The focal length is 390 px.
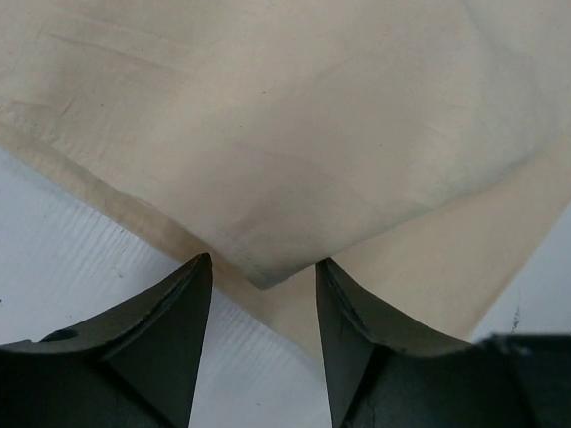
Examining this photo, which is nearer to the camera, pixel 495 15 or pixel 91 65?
pixel 91 65

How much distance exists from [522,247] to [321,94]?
0.478 ft

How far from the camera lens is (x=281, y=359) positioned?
0.21m

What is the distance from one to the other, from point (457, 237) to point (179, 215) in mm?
151

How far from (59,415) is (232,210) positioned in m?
0.14

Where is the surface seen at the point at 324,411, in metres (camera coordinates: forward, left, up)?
(0.220, -0.022, -0.112)

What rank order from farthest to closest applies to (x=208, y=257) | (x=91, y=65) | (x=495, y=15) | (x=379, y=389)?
1. (x=495, y=15)
2. (x=91, y=65)
3. (x=208, y=257)
4. (x=379, y=389)

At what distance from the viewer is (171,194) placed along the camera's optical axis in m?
0.19

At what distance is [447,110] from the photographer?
0.671 ft

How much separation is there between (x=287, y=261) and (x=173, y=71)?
0.350 ft

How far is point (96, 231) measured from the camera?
18.9 cm

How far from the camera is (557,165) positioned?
8.81 inches

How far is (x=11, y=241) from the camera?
0.601 feet

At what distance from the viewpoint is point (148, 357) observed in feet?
0.26

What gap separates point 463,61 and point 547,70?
5.2 cm

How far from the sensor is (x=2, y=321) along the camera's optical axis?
18.7 cm

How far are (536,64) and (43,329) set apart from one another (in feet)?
0.96

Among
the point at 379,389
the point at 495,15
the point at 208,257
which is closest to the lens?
the point at 379,389

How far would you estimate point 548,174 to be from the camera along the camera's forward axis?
0.22 metres

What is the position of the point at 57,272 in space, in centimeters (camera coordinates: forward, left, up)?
(18.8, 11.2, -2.9)

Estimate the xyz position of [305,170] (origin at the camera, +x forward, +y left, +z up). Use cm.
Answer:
(19.6, -1.0, 2.2)

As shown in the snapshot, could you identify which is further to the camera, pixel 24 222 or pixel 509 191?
pixel 509 191

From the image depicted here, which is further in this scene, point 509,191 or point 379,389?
point 509,191
